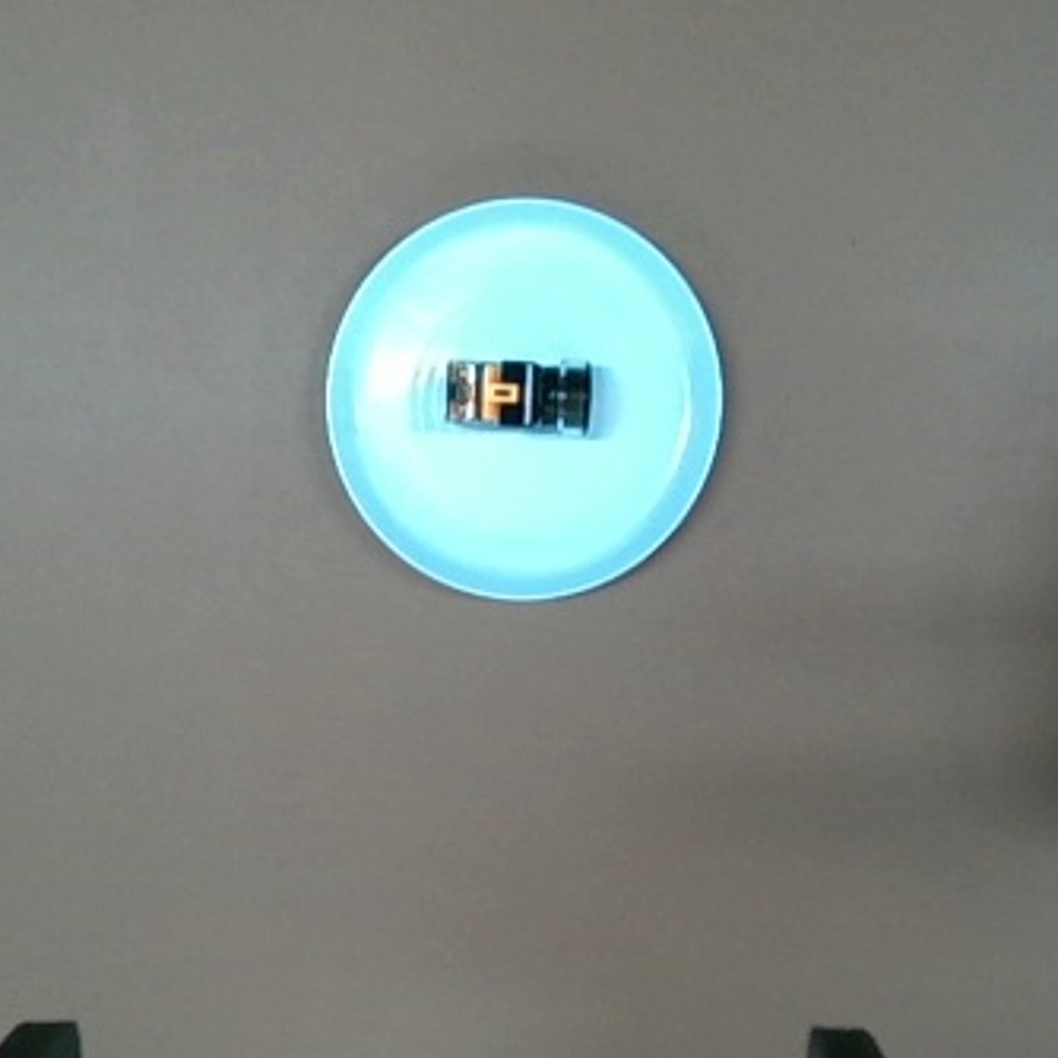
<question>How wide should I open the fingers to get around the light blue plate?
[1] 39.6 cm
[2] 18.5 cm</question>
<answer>2</answer>
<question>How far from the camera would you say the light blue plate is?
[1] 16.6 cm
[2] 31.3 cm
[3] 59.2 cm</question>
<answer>3</answer>
